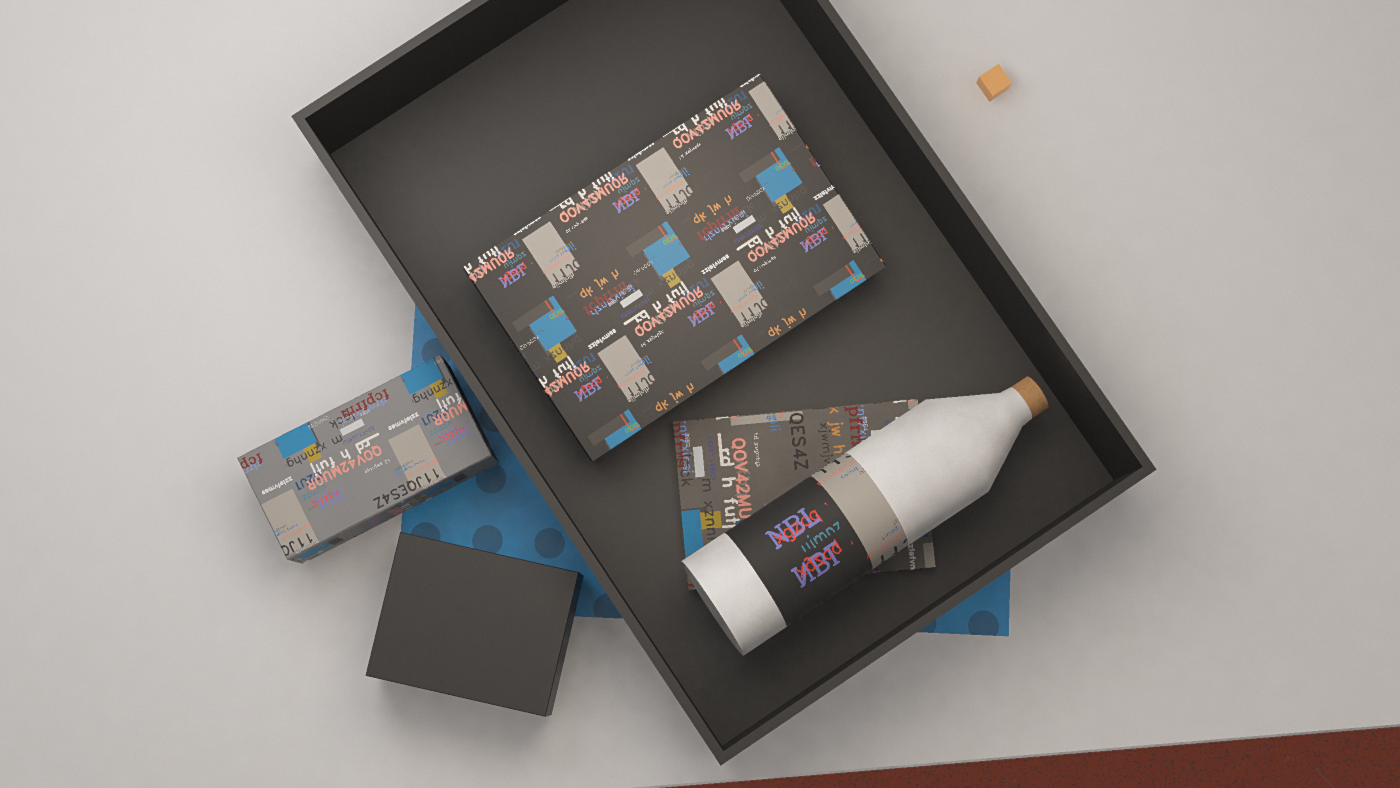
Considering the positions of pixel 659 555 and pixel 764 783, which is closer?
pixel 659 555

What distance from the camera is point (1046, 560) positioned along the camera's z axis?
1.745 meters

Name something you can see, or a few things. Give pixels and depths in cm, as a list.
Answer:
- box (368, 460): 168.6 cm

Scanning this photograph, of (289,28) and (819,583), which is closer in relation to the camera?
(819,583)

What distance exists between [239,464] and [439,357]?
20.0 centimetres

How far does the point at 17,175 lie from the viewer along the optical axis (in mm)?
1786

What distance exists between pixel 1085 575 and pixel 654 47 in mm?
564

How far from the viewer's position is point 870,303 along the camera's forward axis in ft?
5.802

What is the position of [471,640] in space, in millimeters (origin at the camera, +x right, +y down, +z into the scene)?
(-178, 192, 1668)

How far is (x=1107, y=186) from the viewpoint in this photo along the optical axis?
70.23 inches

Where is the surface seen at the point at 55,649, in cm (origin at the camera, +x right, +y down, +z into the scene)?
(-52.2, 20.7, 173.7)

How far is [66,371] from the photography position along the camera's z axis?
1.765 m

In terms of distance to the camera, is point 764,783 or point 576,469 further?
point 764,783

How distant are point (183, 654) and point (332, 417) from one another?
0.773 ft

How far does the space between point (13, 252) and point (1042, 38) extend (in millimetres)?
875

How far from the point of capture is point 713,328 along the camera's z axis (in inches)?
67.16

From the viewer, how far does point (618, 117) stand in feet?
5.868

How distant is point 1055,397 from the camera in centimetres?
175.8
